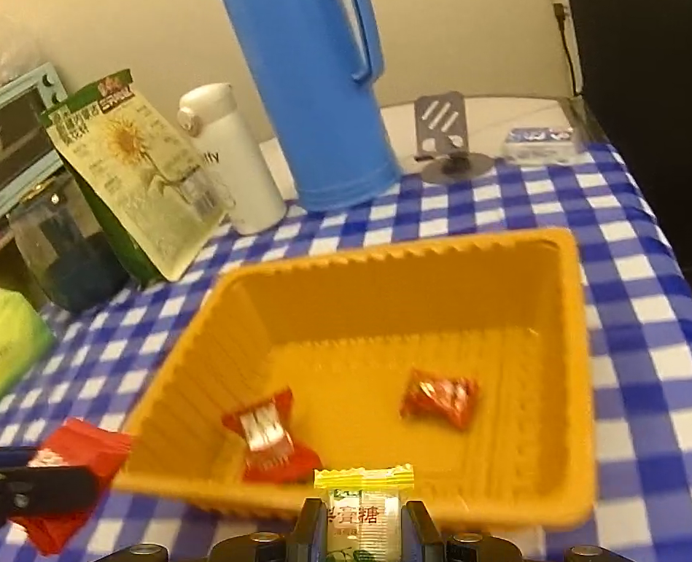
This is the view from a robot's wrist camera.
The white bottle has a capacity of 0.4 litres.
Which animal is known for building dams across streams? The beaver is known for building dams across streams.
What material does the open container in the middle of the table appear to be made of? The container appears to be made of plastic.
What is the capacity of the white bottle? 0.4 litres.
Hey, which is nearer the camera, the white bottle seen at (234,168) or the orange plastic tray seen at (575,332)? The orange plastic tray
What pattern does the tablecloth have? A blue and white checked pattern.
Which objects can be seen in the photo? The photo shows an orange tray holding red wrapped items, a blue jug, a white bottle, a green and yellow pouch, a grey stand and a small wrapped item held by the gripper, all around a table with a cloth.
